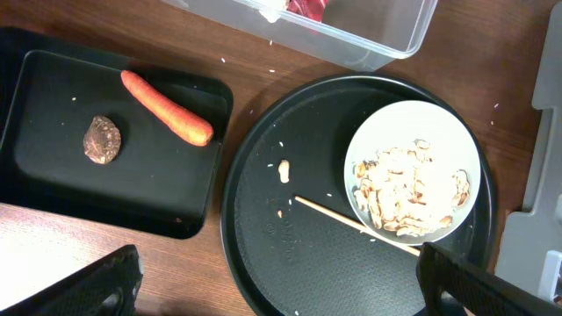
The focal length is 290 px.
Ignoring left-right and up-down, how far ahead of the fingers along the tool axis is the carrot located at (167, 107)?
A: 525 millimetres
B: 256 millimetres
C: 124 millimetres
B
How far are the fingers' ends from the shallow black tray located at (34, 183)?
A: 387 millimetres
B: 670 millimetres
A
Could you work out how far sideways the hand must move to line up with the carrot located at (167, 107)?
A: right 135 millimetres
B: left 135 millimetres
B
